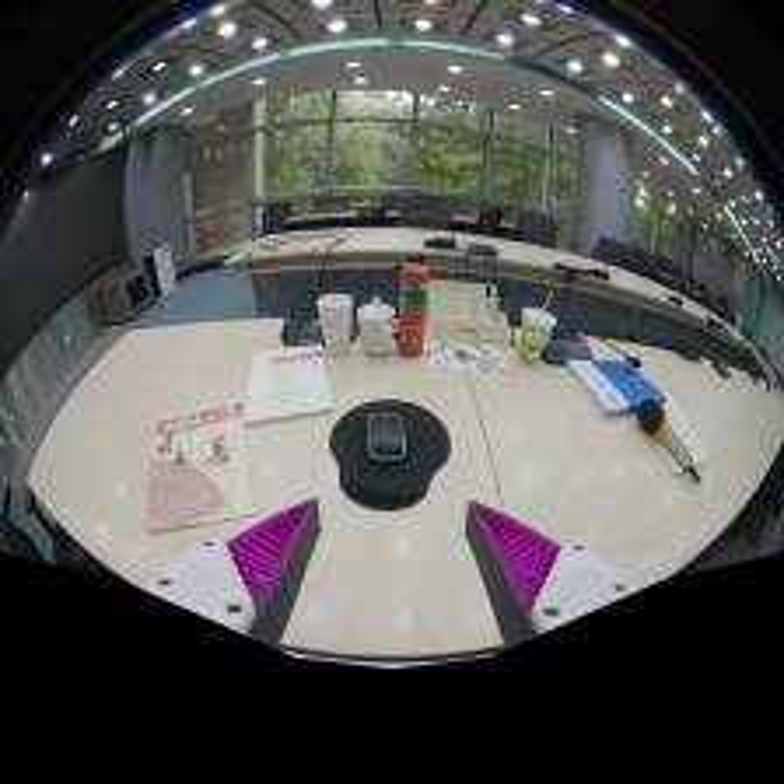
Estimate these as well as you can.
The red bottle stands 8.7 inches high.
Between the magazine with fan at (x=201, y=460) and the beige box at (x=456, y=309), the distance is 28.9 inches.
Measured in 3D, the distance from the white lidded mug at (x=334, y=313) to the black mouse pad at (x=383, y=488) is 16.0 inches.
